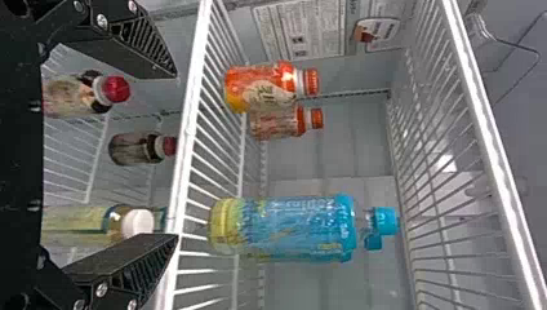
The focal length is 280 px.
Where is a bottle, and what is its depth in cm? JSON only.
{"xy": [80, 94], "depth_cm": 38.8}
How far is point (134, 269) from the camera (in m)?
0.127
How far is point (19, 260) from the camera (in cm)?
7.6
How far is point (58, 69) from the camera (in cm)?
45.5
